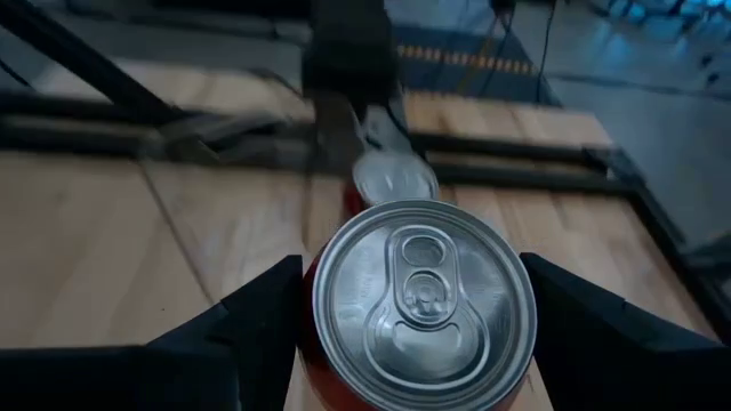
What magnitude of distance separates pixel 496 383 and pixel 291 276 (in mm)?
52

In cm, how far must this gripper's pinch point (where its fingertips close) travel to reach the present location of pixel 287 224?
27.1

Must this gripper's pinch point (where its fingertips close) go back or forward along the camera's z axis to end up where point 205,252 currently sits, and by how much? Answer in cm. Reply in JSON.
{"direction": "forward", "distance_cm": 22.3}

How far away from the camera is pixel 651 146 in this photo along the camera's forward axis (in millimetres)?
2114

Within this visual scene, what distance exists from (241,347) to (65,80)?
551 millimetres

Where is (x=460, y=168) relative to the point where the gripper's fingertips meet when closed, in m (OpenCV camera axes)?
(0.097, -0.064, 0.329)

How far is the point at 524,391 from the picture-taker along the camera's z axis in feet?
0.944

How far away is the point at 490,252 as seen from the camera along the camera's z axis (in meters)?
0.098

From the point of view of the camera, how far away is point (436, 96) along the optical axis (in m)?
0.553

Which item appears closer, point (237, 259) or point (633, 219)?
point (237, 259)

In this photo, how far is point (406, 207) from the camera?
104mm

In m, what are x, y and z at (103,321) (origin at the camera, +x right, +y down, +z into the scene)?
(-0.203, 0.087, 0.280)

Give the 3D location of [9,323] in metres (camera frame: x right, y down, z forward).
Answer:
(-0.264, 0.086, 0.271)

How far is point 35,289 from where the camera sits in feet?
0.951

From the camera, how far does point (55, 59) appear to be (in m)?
0.295

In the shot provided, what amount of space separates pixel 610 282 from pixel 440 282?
0.361 metres

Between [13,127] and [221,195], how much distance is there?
0.230 meters

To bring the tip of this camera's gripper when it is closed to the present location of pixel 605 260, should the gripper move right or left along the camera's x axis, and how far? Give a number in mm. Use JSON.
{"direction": "right", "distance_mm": 238}

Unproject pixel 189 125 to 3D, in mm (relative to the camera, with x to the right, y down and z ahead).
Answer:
(-180, -82, 369)

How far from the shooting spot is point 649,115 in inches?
92.15

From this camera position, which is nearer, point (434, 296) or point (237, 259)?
point (434, 296)

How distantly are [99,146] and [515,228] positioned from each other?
0.449 m

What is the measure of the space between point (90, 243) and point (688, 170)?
8.534 ft

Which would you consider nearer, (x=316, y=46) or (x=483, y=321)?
(x=483, y=321)

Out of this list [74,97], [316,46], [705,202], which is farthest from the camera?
[705,202]

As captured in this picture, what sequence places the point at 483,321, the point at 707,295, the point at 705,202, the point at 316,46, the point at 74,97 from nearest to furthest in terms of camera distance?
the point at 483,321, the point at 316,46, the point at 707,295, the point at 74,97, the point at 705,202

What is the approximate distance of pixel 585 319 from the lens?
7.1 centimetres
